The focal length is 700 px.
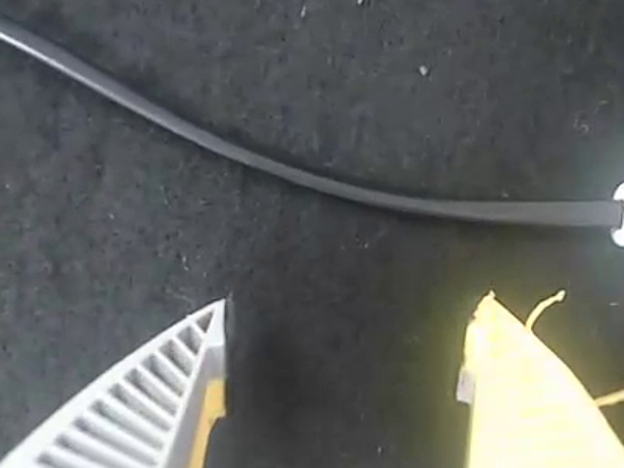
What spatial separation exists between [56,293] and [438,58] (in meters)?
0.084

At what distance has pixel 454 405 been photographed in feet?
0.437

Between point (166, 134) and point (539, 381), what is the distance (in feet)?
0.255

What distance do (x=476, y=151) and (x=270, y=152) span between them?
3.9 cm

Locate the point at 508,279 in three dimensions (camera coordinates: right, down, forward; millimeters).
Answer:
(37, 9, 134)

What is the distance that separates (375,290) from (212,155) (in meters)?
0.040

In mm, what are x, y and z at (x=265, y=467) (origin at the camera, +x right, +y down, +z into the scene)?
(-9, 43, 132)

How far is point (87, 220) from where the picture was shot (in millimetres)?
131

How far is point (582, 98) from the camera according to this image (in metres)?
0.135

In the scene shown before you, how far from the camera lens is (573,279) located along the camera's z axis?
13.4 cm

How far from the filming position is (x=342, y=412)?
0.133m

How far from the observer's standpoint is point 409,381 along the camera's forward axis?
133 mm

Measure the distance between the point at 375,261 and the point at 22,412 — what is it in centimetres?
7.1

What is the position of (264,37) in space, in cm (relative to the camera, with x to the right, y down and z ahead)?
(-0.9, -3.7, 13.3)

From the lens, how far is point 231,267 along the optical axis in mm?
132

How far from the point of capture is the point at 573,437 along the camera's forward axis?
9.2 centimetres

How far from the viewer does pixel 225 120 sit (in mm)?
132
